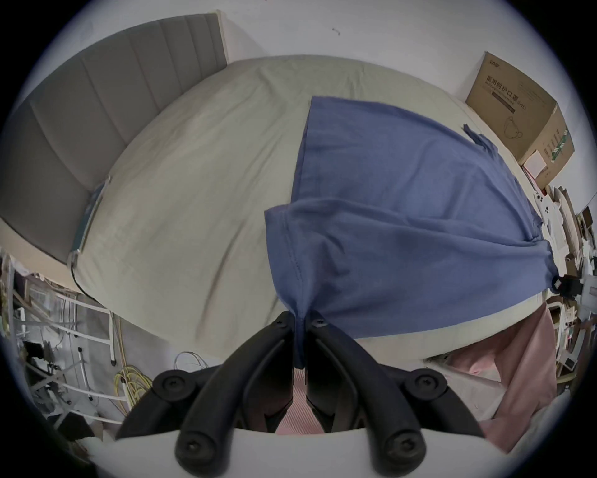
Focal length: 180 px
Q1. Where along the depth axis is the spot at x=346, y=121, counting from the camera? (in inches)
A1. 9.0 inches

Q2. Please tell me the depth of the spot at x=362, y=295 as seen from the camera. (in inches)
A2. 4.9 inches

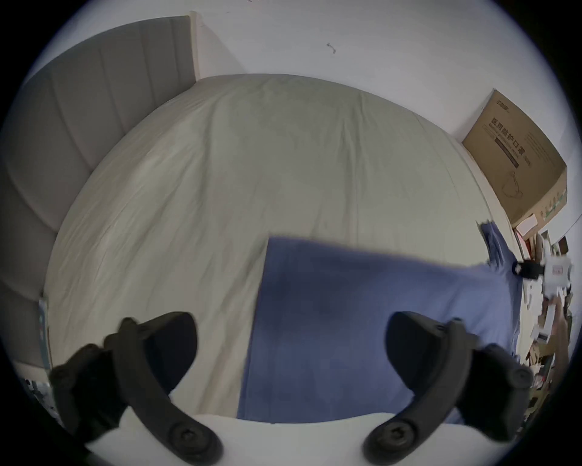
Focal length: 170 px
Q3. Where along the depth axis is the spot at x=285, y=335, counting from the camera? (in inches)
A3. 5.1 inches

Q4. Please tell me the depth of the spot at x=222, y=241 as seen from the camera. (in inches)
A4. 6.4 inches

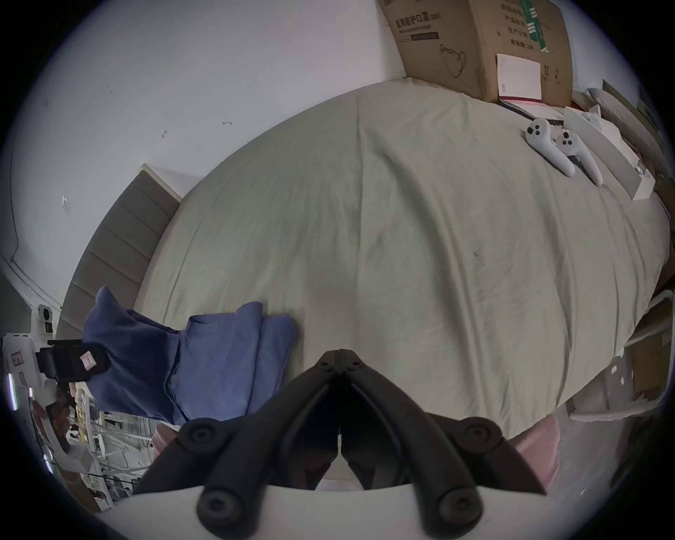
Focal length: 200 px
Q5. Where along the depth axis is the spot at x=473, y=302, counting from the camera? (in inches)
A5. 5.9 inches

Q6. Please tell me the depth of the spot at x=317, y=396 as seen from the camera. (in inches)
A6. 2.5 inches

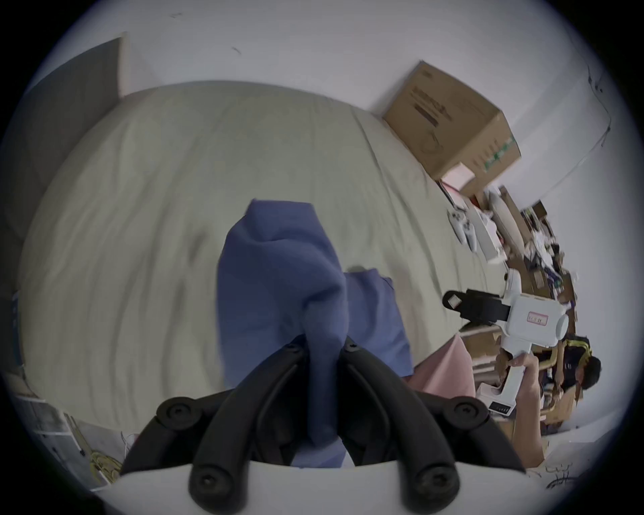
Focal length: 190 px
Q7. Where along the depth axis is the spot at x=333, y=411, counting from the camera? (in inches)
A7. 2.9 inches

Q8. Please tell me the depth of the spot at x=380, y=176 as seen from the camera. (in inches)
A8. 20.4 inches

